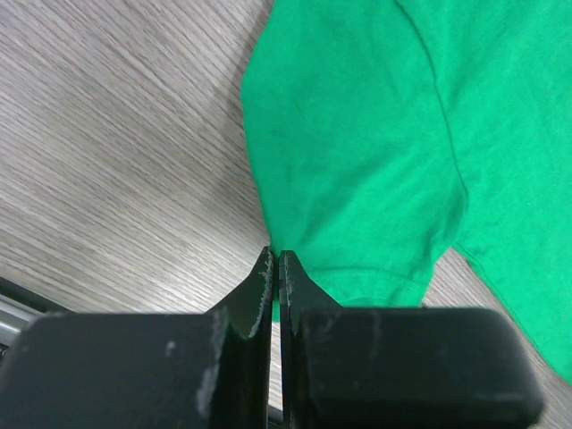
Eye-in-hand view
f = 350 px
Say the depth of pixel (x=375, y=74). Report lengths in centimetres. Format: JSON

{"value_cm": 18.9}

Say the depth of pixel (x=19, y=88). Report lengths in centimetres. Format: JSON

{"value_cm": 14.4}

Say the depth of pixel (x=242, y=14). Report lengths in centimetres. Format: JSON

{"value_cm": 16.1}

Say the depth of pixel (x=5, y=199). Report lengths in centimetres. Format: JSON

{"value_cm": 15.5}

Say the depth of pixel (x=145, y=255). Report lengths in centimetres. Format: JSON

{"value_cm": 18.4}

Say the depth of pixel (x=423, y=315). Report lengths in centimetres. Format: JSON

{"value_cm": 3.5}

